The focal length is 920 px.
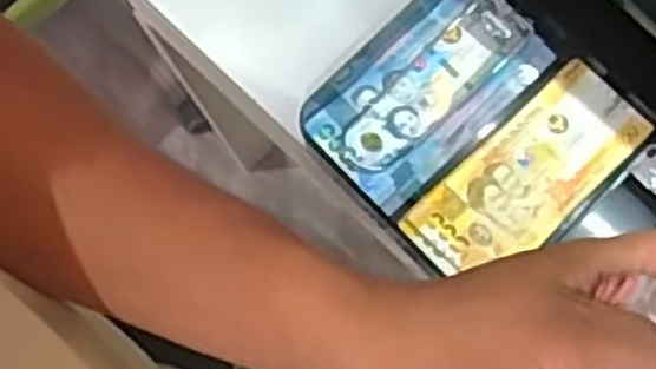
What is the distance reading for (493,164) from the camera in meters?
0.567

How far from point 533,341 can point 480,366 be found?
20mm

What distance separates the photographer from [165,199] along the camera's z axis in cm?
34.4

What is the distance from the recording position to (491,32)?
58.8cm

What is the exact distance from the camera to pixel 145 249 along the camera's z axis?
34.0 cm

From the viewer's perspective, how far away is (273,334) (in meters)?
0.335

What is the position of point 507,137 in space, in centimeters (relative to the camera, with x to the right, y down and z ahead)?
(11.3, -3.0, 57.2)

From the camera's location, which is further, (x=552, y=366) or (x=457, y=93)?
(x=457, y=93)

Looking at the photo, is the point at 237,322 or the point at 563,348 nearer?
the point at 563,348

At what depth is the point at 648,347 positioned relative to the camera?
31.9 centimetres

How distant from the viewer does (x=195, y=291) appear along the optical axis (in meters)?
0.339

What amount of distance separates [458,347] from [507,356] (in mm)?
17

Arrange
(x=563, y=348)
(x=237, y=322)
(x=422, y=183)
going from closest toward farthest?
(x=563, y=348)
(x=237, y=322)
(x=422, y=183)

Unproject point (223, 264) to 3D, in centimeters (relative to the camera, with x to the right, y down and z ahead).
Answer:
(-3.7, 2.9, 33.6)

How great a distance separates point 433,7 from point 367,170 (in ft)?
0.391

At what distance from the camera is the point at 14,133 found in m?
0.340

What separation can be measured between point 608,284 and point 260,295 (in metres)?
0.124

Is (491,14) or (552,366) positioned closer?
(552,366)

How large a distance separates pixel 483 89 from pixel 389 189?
0.089m

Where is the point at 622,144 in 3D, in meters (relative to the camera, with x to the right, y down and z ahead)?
(0.183, -0.025, 0.563)

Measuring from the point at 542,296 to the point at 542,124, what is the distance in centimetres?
27.3

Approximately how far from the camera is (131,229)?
0.340 metres

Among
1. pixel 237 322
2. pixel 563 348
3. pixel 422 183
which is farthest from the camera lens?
pixel 422 183
